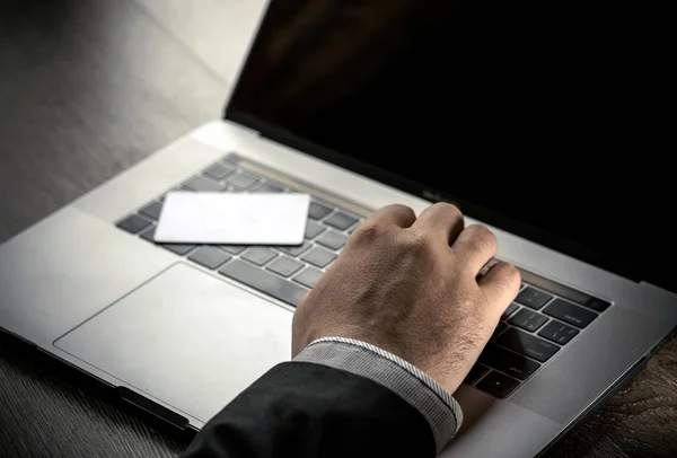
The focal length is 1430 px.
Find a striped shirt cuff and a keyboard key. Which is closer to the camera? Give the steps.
Striped shirt cuff: at (392, 380), depth ≈ 67.4 cm
Keyboard key: at (264, 282), depth ≈ 79.3 cm
Depths: 67.4 < 79.3
Closer: striped shirt cuff
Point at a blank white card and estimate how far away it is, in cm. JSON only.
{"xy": [234, 218], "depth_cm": 84.5}
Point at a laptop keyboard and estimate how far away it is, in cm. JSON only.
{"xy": [323, 248], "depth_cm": 82.2}
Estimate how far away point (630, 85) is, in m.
0.777
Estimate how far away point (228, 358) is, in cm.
74.0
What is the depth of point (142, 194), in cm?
86.8
